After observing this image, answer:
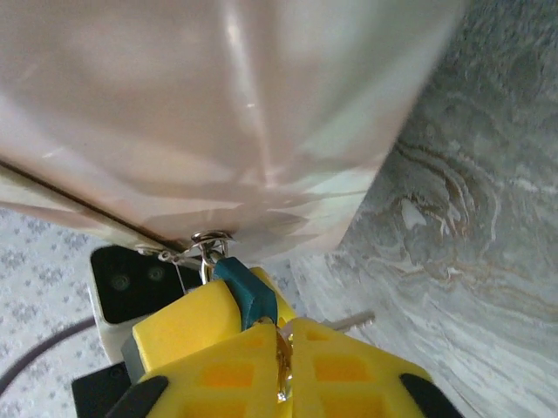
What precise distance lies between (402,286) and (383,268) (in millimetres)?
24

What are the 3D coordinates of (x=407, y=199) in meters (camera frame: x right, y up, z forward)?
(0.070, 0.005, 0.187)

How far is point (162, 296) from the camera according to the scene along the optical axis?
0.176 metres

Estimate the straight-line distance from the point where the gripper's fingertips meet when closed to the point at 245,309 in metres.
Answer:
0.015

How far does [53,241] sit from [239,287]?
774mm

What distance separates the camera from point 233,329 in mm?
102

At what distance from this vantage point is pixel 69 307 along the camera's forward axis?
2.284ft

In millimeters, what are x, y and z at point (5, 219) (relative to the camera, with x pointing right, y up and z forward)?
(-585, -24, 716)

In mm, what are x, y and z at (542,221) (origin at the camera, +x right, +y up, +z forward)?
(86, -4, 111)

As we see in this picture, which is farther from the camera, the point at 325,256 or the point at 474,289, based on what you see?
the point at 325,256

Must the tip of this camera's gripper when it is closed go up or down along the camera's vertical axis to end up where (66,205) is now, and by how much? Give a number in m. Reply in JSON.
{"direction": "up", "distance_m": 0.036}

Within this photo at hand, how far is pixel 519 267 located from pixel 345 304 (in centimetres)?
26.4

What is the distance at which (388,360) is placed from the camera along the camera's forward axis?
69 millimetres

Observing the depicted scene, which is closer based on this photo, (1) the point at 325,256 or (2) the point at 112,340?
(2) the point at 112,340

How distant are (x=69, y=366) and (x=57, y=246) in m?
0.246

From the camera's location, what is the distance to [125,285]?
0.171 meters

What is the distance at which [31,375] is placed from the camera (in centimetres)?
66.6

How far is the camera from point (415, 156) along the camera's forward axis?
0.550ft

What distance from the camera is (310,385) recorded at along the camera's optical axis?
61 mm

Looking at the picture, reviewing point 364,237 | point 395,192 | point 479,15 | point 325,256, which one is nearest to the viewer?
point 479,15

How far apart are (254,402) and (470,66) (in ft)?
0.414

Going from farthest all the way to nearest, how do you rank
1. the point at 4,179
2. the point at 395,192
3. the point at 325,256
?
the point at 325,256, the point at 395,192, the point at 4,179

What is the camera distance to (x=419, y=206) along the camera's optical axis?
17.8 centimetres

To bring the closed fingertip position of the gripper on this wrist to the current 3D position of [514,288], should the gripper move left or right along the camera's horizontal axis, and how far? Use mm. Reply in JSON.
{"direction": "right", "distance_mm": 90}

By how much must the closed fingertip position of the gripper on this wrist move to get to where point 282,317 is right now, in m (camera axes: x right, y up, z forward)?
(0.000, -0.001, 0.022)

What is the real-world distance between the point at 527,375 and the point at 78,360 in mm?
780
